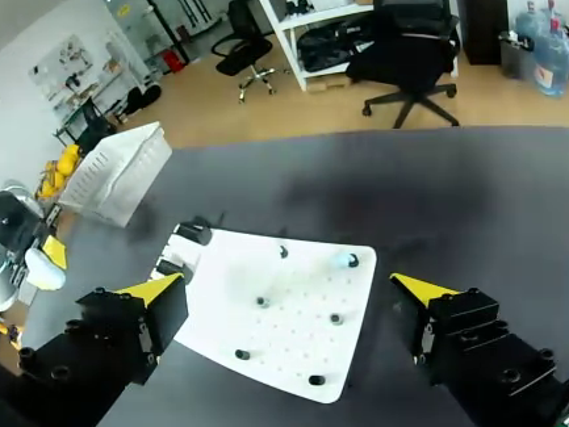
Question: Which one's further back, point [130, 42] or point [358, 191]?
Answer: point [130, 42]

Question: In terms of distance from the camera, does point [478, 96] exceed point [243, 120]?
Answer: No.

Question: What distance is point [436, 217] from the camera at? (in m) Number only.
Answer: 0.26

Question: How far away does point [212, 142] sit from the point where this was shot? (in m) Number only.
Answer: 2.06

Question: What's the depth of point [422, 306] in this frame? (in m) Number only.
Answer: 0.08

Question: How far from point [243, 120] is point [130, 42]? (in m) Number only.
Answer: 3.64

Question: If I drew a straight line from point [478, 96] to point [358, 191], how long would it be? (in m) Number only.
Answer: 1.54

